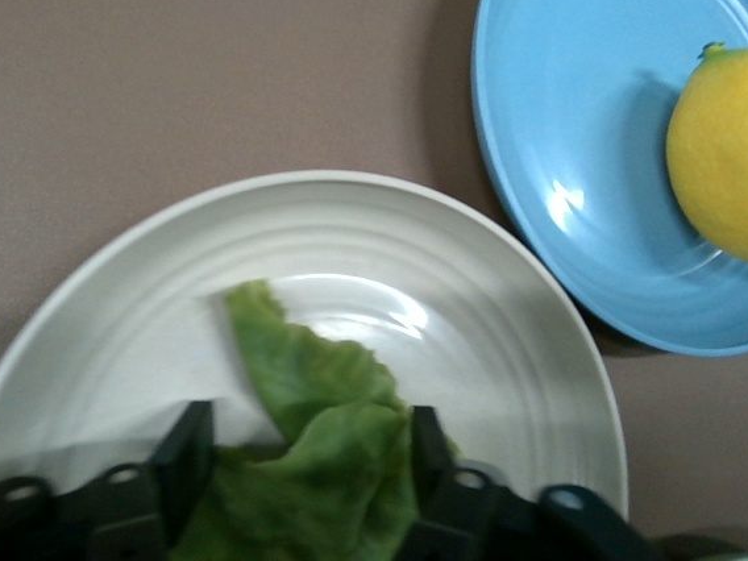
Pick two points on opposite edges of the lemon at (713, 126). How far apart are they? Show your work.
Physical size ~ 7.7 cm
Endpoints: (713, 45), (713, 242)
Apparent size = 242 - 45 = 197 px
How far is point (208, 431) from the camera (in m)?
0.15
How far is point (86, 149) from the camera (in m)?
0.15
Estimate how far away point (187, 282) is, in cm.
14.6
